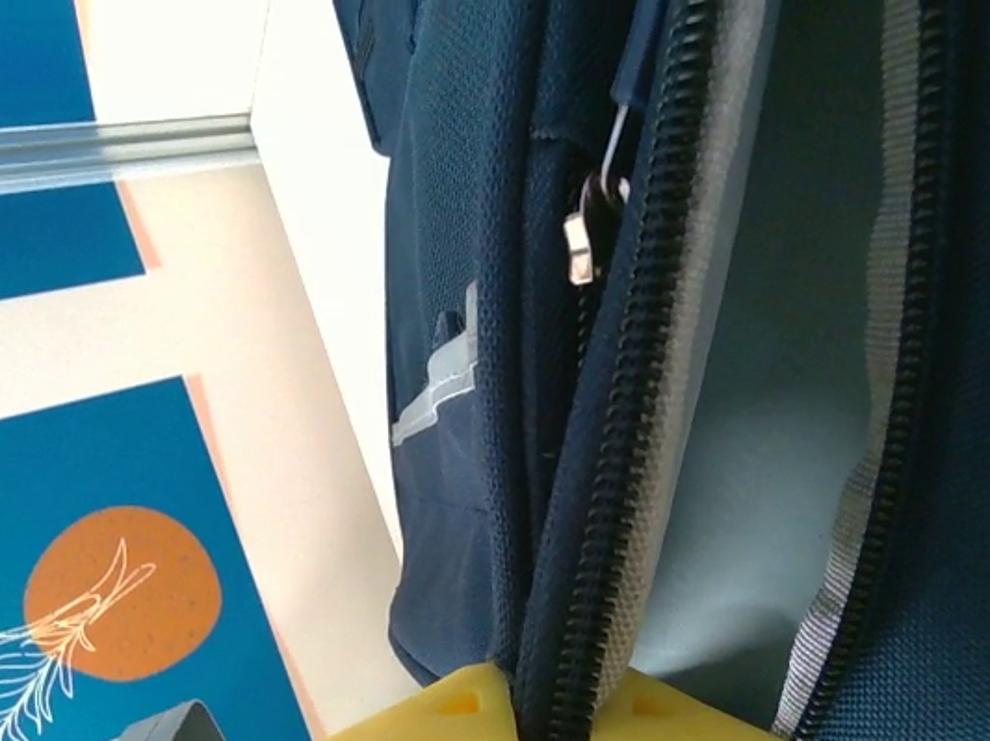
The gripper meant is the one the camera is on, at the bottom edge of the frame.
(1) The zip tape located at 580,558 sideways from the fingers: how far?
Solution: Right 0.2 centimeters.
